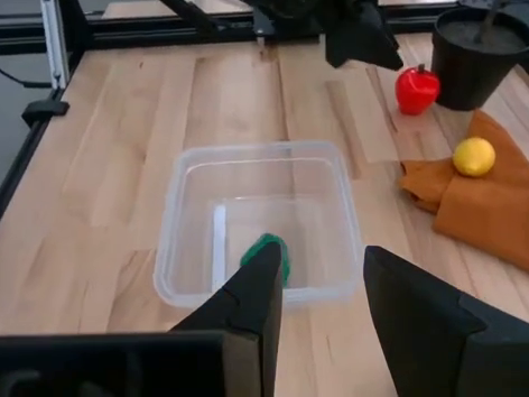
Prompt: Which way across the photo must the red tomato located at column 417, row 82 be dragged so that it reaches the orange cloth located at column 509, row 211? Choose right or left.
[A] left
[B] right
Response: B

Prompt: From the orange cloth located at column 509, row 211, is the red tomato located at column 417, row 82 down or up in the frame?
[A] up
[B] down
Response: A

